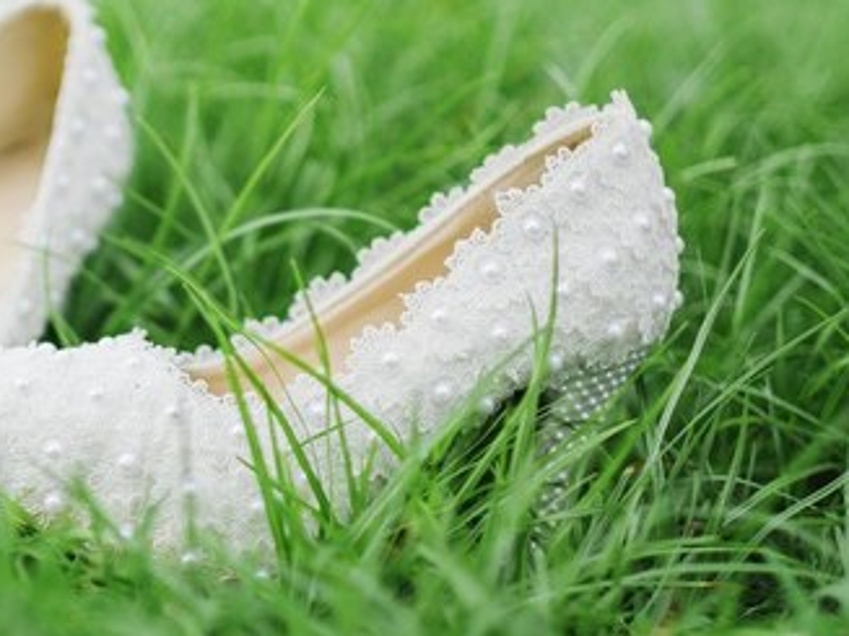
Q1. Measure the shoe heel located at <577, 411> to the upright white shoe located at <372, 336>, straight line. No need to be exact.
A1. ~7 cm

